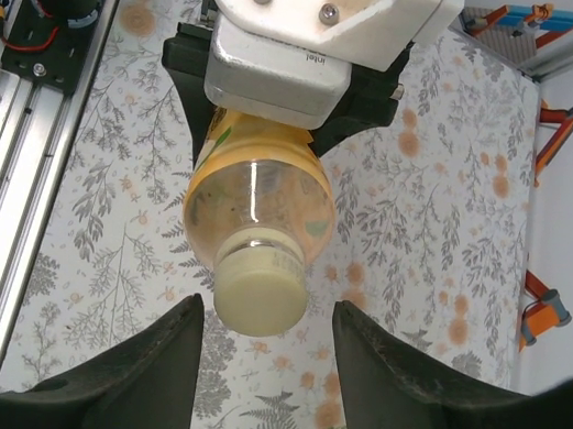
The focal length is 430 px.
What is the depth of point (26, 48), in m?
0.428
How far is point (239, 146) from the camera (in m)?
0.151
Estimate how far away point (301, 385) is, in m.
0.537
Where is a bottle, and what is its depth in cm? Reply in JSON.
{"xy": [260, 211], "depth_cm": 14.7}
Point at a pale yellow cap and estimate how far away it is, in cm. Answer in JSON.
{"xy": [260, 279], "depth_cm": 12.8}
